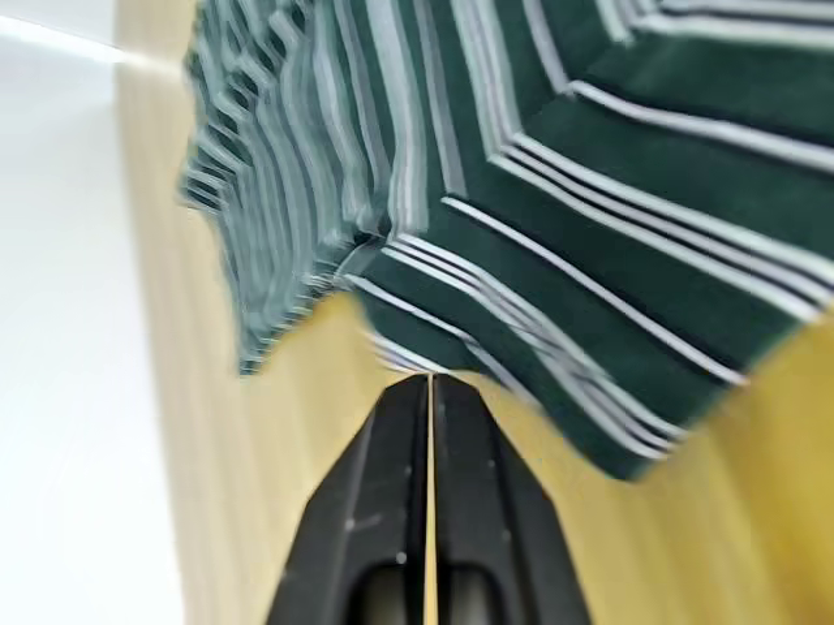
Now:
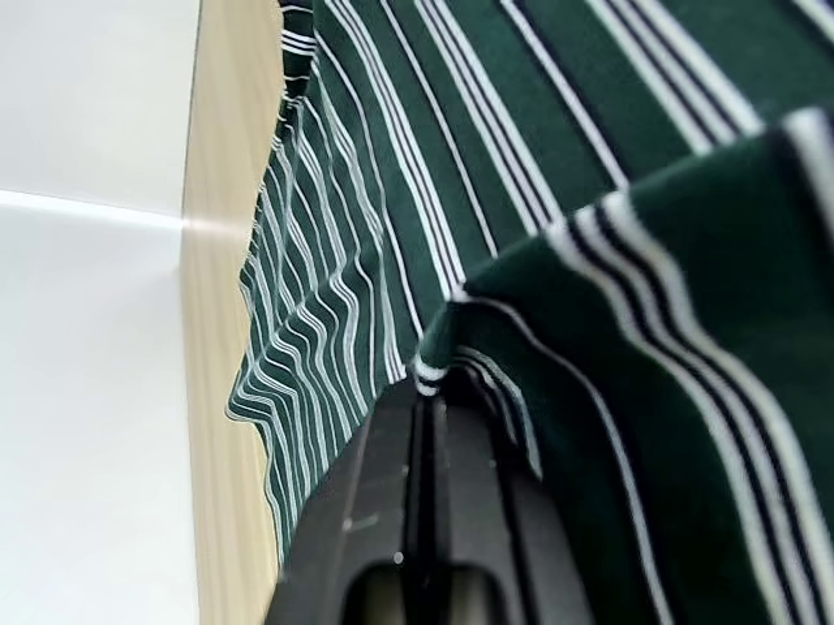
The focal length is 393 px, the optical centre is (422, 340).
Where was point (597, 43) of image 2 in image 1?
out of view
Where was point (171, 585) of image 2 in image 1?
[144, 404]
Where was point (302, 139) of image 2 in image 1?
out of view
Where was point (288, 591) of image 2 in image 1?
on the gripper
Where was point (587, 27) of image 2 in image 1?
out of view
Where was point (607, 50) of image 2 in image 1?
out of view
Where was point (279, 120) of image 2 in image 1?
out of view
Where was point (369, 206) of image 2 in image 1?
out of view
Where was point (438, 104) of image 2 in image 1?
out of view
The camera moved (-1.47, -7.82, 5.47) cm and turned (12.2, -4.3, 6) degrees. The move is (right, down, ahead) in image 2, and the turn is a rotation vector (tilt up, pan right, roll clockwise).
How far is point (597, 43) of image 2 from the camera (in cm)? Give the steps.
Match in image 1: out of view, so can't triangulate
Depth ≈ 6.8 cm
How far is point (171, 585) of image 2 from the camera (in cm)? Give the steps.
Match in image 1: (144, 404)
Lens distortion: small
Corrected for the turn = (144, 404) rotated by (-12.2, 4.3, -6) degrees = (182, 517)
Disparity in y = 517 - 585 = -68 px
Pixels from centre = 517 - 340 = 177 px
Depth = (focal length × move down - pixels from centre × move ahead) / disparity = (393 × (-7.82) - 177 × 5.47) / (-68) = (-3073.26 - 968.19) / (-68) = -4041.45 / (-68) = 59.4 cm
